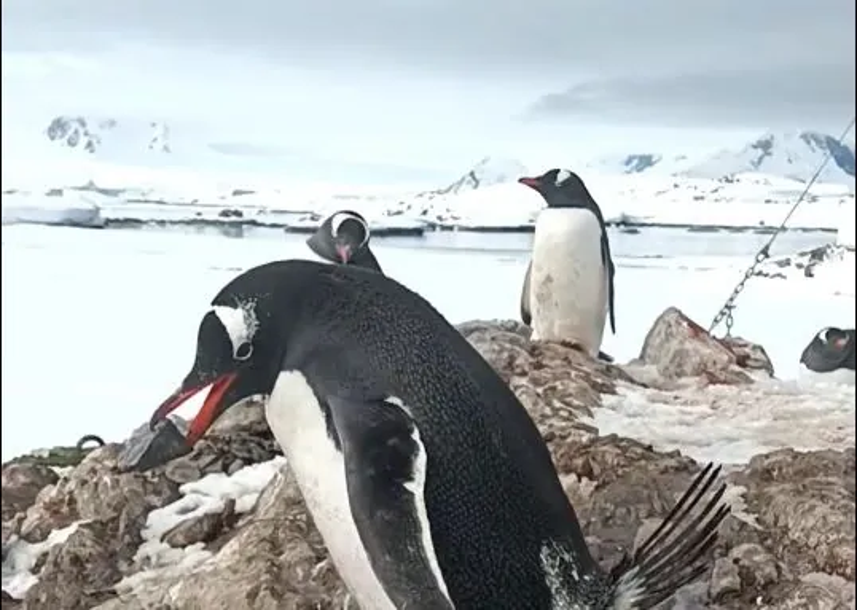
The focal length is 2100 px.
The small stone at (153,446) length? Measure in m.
0.05 m.
